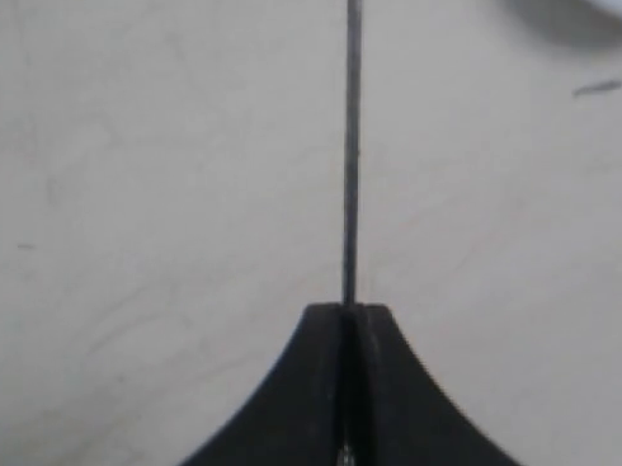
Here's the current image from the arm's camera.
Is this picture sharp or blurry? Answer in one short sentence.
The picture is blurry, with soft edges throughout.

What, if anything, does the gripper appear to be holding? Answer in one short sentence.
It appears to be holding a thin, dark, straight rod.

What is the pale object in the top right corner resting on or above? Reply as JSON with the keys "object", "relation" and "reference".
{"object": "white object partly in view", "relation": "on or above", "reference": "pale surface with faint marks"}

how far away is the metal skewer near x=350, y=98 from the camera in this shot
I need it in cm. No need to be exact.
Roughly 17 centimeters.

